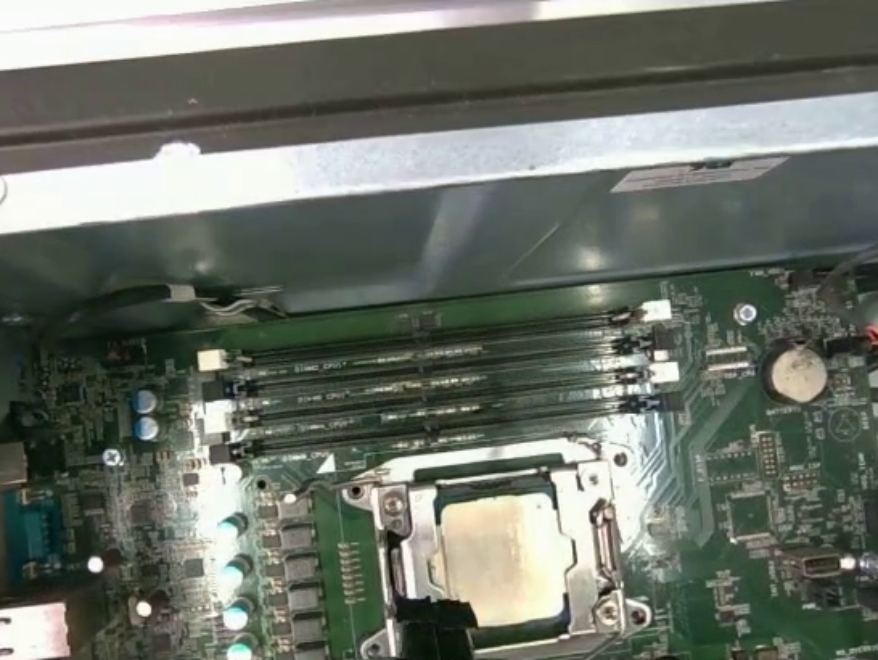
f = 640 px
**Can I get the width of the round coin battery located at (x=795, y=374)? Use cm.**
2.3

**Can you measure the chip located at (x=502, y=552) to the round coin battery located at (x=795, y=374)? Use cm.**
12.2

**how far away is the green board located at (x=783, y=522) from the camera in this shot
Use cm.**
22.9

